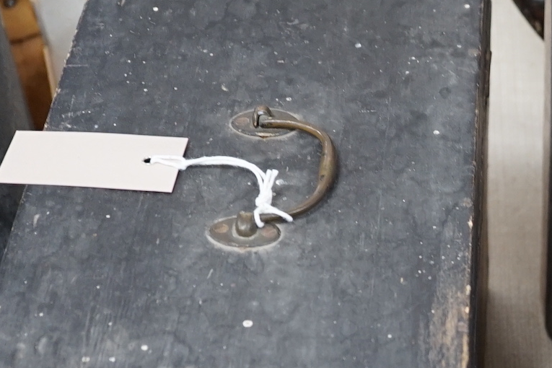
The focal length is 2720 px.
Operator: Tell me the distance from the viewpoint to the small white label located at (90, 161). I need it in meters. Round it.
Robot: 1.3
